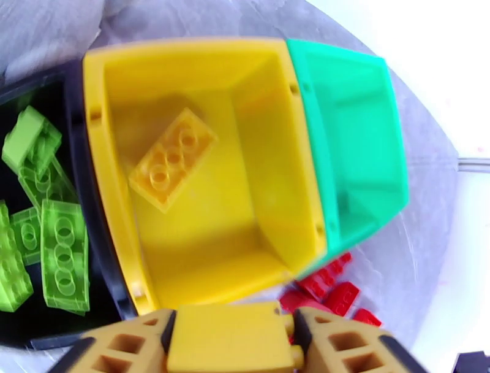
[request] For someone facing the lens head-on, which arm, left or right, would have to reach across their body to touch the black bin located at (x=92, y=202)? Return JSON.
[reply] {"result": "left"}
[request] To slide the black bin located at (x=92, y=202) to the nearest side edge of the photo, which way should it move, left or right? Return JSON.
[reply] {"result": "left"}
